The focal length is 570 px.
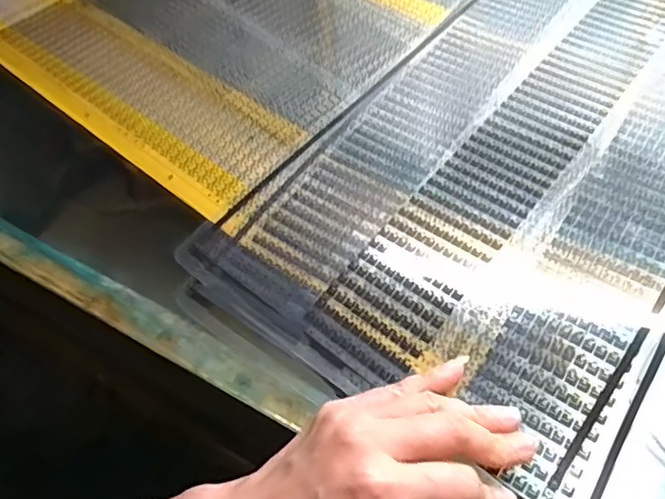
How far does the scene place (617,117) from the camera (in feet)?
1.245

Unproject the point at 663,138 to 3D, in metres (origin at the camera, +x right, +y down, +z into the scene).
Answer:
(0.220, -0.074, 0.365)

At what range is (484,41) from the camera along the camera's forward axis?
17.62 inches

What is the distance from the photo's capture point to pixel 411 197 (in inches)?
14.10

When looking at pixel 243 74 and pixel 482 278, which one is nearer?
pixel 482 278

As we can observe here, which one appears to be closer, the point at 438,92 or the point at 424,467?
the point at 424,467

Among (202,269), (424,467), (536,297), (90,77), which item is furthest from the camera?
(90,77)

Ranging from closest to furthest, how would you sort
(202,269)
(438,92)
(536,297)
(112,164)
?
(536,297) → (202,269) → (438,92) → (112,164)

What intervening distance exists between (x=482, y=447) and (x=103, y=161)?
1.564ft

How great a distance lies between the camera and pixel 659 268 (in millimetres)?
308

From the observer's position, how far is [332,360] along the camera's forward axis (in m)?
0.312

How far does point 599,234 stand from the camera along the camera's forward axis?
32.5 centimetres

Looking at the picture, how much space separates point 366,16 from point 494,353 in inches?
12.47

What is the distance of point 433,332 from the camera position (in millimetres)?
308

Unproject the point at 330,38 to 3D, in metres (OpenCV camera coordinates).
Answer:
(-0.001, -0.175, 0.468)

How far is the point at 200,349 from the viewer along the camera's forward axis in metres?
0.329

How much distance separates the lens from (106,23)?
0.502 meters

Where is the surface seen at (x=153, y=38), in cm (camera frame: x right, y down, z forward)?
(-15.0, -17.8, 48.3)

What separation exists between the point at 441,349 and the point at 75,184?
16.83 inches

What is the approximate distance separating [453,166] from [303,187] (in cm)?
10.0

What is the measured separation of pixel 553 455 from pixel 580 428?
19 mm

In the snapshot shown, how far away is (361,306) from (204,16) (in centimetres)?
31.8
